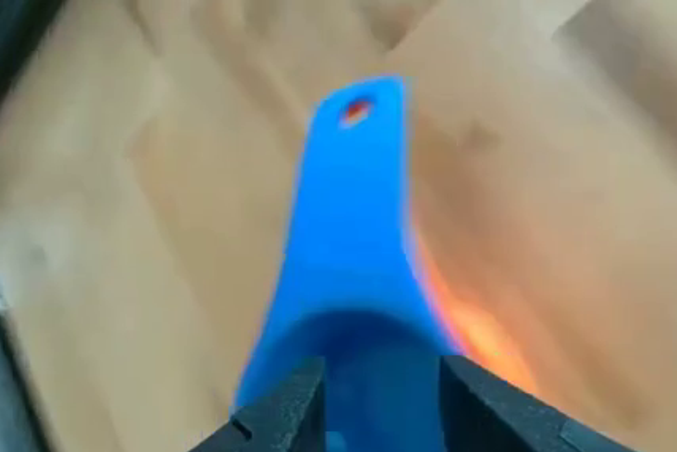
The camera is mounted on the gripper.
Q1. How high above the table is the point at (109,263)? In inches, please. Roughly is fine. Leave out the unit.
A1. 0

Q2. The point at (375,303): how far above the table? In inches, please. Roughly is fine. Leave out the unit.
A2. 2

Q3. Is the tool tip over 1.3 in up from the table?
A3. Yes

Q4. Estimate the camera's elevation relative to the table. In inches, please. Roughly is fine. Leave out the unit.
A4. 7

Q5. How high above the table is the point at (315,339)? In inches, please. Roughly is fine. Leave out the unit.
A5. 2

